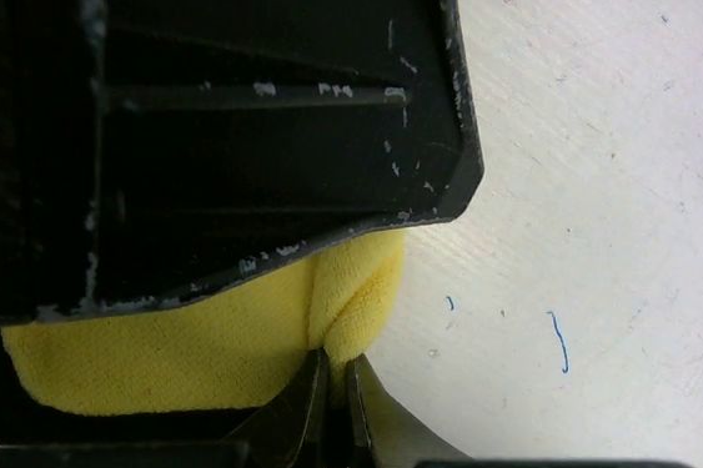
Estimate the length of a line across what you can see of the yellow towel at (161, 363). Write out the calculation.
True size ≈ 10.0 cm
Opposite edges: (33, 396), (391, 304)
Size in pixels = √((391 - 33)² + (396 - 304)²) = 370 px
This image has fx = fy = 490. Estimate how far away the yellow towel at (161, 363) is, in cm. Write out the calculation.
Distance = focal length × true size / size in pixels = 490 × 10.0 / 370 = 13.2 cm
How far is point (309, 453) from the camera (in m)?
0.076
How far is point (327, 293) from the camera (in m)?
0.140
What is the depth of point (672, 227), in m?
0.177
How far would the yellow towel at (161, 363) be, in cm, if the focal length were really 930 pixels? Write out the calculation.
Distance = focal length × true size / size in pixels = 930 × 10.0 / 370 = 25.1 cm
